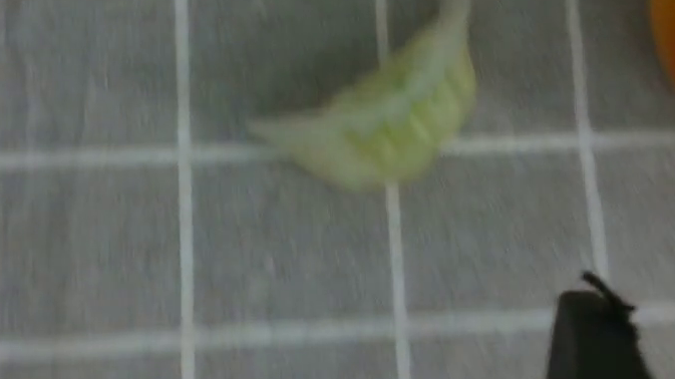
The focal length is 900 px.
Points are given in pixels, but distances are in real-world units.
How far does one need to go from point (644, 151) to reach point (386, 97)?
6.4cm

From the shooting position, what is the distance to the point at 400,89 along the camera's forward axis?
20.4 cm

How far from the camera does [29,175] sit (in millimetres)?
205

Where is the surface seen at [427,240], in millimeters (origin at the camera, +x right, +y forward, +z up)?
(21, 208, -12)

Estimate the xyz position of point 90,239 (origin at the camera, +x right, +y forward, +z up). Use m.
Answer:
(-0.055, 0.204, -0.011)

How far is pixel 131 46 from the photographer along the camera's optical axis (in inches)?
8.26

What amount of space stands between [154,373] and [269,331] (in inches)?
1.02

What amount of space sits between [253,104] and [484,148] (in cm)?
5.5

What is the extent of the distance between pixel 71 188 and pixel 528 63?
110 mm

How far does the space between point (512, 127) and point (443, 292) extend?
42mm

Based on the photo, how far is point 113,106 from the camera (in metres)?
0.208

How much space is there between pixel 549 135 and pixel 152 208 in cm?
9.3

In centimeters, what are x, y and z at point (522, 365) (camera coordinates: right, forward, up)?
(4.2, 20.6, -4.0)

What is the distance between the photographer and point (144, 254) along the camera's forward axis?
204 millimetres

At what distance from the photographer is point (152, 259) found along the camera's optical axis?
20.4 centimetres

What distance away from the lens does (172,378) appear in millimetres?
201

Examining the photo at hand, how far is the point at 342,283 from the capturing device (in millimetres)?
206

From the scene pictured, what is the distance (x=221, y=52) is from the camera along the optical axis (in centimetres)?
21.1
